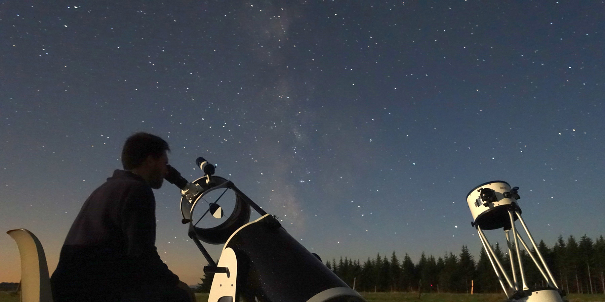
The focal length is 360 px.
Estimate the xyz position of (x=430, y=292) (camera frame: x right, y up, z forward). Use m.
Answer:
(17.44, -19.31, 48.72)

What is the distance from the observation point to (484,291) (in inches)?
2213

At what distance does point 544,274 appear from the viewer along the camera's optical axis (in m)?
3.13

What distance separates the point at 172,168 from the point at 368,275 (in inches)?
2636

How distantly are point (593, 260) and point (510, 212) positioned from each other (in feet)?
205

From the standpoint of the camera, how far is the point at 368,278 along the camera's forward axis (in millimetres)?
64062

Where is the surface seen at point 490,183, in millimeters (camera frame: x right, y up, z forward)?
(1813, -312, 3447)

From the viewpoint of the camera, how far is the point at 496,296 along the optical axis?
27.7 m

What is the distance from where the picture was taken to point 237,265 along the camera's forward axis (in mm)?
1602

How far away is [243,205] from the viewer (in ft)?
7.89

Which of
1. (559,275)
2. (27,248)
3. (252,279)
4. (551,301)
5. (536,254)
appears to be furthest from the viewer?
(559,275)

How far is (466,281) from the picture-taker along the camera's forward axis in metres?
59.2

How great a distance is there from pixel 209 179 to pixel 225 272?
2.42 feet

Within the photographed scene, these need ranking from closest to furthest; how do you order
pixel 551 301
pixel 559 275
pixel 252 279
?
pixel 252 279, pixel 551 301, pixel 559 275

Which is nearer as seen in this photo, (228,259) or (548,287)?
(228,259)

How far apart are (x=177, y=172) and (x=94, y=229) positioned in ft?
2.42

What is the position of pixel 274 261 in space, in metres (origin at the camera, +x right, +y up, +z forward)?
(-0.13, -0.49, 1.61)

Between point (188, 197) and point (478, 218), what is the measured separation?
2.81 m

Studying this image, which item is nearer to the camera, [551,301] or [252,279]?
[252,279]

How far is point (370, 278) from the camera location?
6431 cm

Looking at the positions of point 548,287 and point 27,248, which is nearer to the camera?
point 27,248

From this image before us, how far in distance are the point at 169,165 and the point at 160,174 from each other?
16cm

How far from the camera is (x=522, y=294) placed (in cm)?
289
